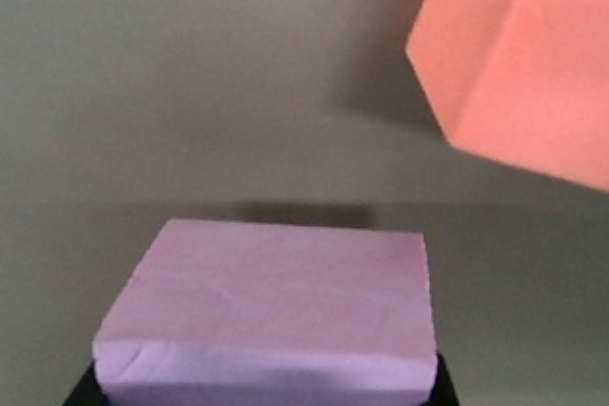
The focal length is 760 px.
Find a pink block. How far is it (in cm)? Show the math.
Location: (266, 360)
Endpoints: (112, 403), (423, 400)
Size in the image = √((423 − 112)² + (403 − 400)²) = 311 px
Real size ≈ 5.4 cm
Distance from the camera = focal length × real size ÷ size in the image = 760 × 5.4 ÷ 311 = 13.2 cm
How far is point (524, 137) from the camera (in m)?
0.138
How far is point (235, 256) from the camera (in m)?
0.162
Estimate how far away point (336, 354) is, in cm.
13.0
